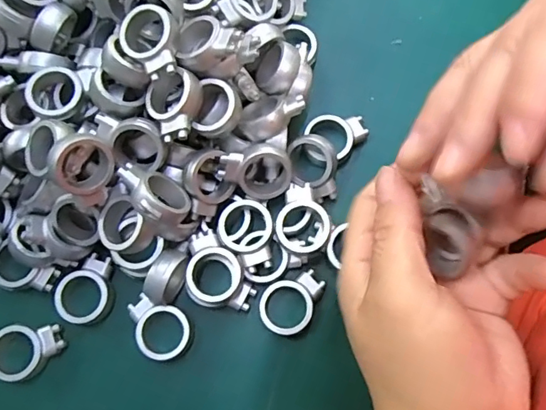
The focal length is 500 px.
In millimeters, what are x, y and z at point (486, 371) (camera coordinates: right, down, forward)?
(75, 58, 172)

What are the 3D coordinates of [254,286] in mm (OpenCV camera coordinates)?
(-9, 40, 242)

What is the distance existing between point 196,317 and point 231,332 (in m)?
0.02

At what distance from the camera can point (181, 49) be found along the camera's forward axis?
231 millimetres

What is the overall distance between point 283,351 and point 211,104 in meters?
0.12

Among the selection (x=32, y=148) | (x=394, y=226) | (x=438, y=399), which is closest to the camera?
(x=438, y=399)

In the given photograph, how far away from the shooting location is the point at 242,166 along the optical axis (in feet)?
0.76

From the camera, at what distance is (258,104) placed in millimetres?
252

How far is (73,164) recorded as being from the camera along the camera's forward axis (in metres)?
0.21

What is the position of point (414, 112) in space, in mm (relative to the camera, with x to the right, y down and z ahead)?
(77, -50, 269)

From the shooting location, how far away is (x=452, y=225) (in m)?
0.20

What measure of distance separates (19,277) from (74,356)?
1.85 inches

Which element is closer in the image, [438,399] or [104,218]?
[438,399]

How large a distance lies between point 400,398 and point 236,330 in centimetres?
9.2

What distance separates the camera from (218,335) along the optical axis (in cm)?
23.9

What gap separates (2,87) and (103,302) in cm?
11.4

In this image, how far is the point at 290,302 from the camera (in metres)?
0.24

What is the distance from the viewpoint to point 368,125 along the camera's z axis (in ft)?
0.87

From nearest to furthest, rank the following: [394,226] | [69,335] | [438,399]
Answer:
[438,399]
[394,226]
[69,335]

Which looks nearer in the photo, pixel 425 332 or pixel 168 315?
pixel 425 332

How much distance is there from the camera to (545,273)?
7.11 inches

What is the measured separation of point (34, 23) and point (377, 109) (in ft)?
0.58
